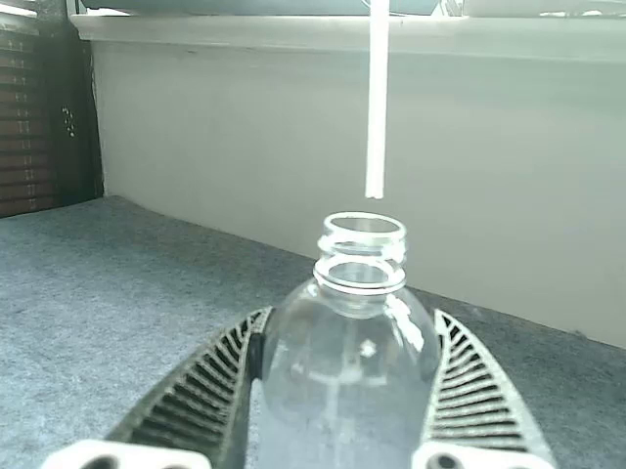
**What distance is the spot at pixel (401,146) from the camera at?
[A] 46.6cm
[B] 320.0cm
[C] 168.3cm
[D] 88.5cm**
A

**Tell me which of the spot at pixel (221,226) and the spot at pixel (530,123) sits nearer to the lens.
[A] the spot at pixel (530,123)
[B] the spot at pixel (221,226)**
A

**Depth-wise, the spot at pixel (76,311) or the spot at pixel (155,145): which comes first?
[A] the spot at pixel (76,311)
[B] the spot at pixel (155,145)**
A

**What's the as-the-crow-flies distance from the spot at pixel (221,226) to the spot at pixel (76,311)?
[A] 16.9cm
[B] 26.2cm**
B

